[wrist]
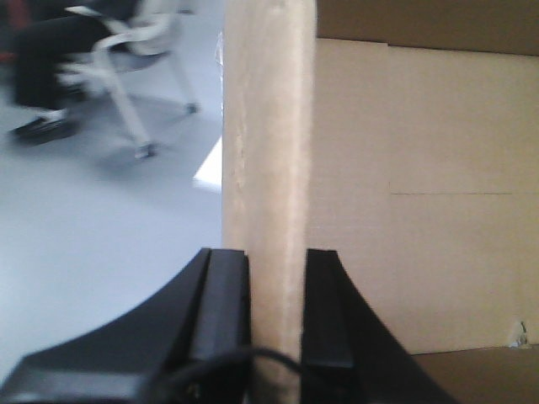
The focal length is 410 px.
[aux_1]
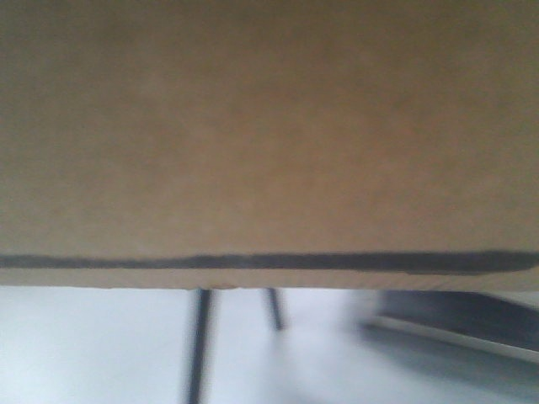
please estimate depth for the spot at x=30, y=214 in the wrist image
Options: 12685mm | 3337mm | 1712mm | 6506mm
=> 1712mm
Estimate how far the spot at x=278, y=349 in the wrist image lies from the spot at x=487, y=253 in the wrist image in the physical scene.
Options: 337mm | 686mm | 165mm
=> 337mm
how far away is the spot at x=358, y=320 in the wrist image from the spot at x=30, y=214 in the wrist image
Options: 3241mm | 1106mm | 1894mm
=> 1894mm
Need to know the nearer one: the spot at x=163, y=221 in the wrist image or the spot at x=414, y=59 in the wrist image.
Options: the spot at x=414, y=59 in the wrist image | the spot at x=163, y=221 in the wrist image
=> the spot at x=414, y=59 in the wrist image
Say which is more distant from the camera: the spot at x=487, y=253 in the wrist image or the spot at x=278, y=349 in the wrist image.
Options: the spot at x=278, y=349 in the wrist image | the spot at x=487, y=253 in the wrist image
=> the spot at x=487, y=253 in the wrist image
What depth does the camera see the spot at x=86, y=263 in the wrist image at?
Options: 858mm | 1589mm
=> 1589mm
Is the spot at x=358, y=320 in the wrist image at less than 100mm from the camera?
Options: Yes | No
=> Yes
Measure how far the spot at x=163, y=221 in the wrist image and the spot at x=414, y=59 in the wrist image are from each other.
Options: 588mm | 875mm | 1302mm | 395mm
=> 1302mm
